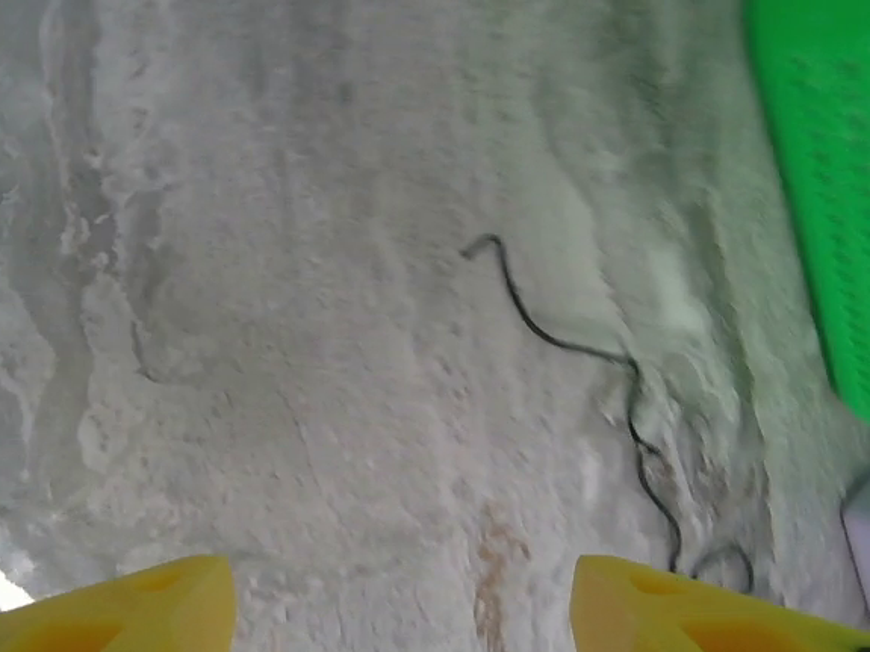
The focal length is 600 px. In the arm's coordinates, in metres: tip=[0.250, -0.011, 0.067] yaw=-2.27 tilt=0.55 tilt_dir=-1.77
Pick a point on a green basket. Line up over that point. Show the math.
Green basket: pixel (807, 44)
Spot straight below the gripper: (290, 471)
Error right in the image: about 0.139 m
Error up in the image: about 0.105 m
Image right, in the arm's axes = (cos(yaw), sin(yaw)) = (cos(-2.27), sin(-2.27)) = (-0.644, -0.765)
Image up, in the arm's axes = (-sin(yaw), cos(yaw)) = (0.765, -0.644)
Move = error right * image right + error up * image up = 0.139 * (-0.644, -0.765) + 0.105 * (0.765, -0.644) = (-0.009, -0.174) m
Goal = tip + move = (0.250, -0.011) + (-0.009, -0.174) = (0.241, -0.185) m
Distance to move = sqrt((-0.009)^2 + (-0.174)^2) = 0.174 m
Already lined up (within 0.02 m)? 0.174 >= 0.02, so no
